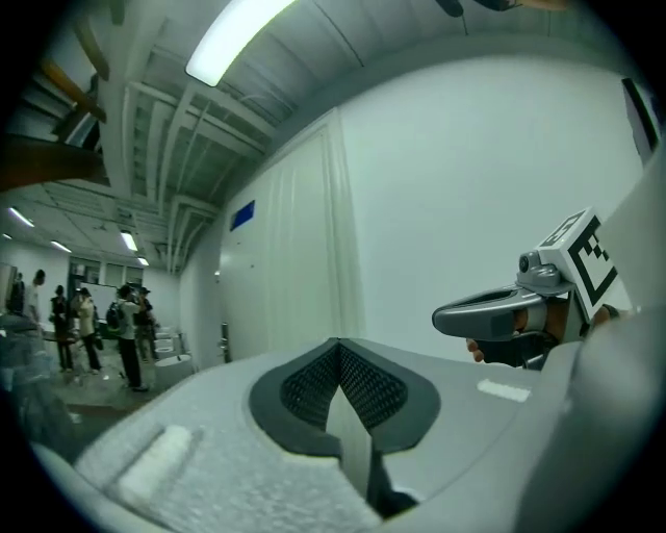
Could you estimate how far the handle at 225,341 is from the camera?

roughly 79.0 cm

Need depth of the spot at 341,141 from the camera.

roughly 51.1 cm

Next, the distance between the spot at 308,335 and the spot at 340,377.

roughly 42.7 cm

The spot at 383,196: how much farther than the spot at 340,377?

roughly 31.1 cm

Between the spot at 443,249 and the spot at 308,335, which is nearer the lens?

the spot at 443,249

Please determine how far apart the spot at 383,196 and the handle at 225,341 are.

roughly 111.8 cm

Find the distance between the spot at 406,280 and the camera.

roughly 35.2 cm

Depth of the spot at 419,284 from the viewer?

roughly 33.4 cm

